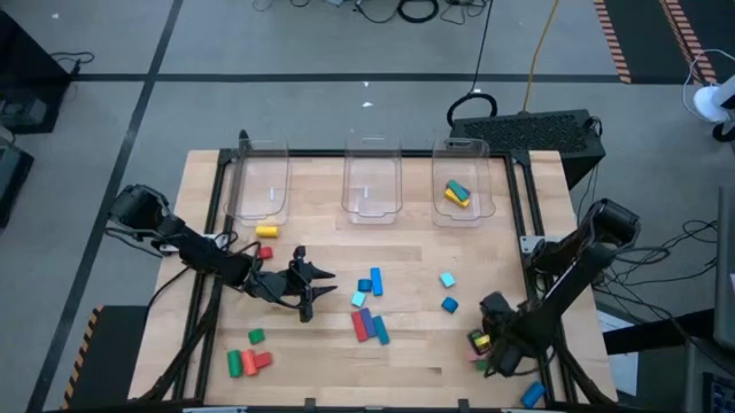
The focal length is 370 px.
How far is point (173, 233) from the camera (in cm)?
69.5
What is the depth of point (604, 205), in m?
0.675
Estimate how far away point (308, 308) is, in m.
0.838
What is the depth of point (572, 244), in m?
0.792
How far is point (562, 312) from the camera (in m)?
0.674
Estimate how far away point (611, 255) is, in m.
0.630
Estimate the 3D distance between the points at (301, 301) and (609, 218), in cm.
66.1
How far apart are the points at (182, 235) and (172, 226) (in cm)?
2.6
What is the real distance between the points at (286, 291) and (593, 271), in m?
0.629
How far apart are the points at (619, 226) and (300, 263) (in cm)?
63.8
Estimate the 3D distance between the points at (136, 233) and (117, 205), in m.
0.059
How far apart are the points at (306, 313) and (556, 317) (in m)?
0.515
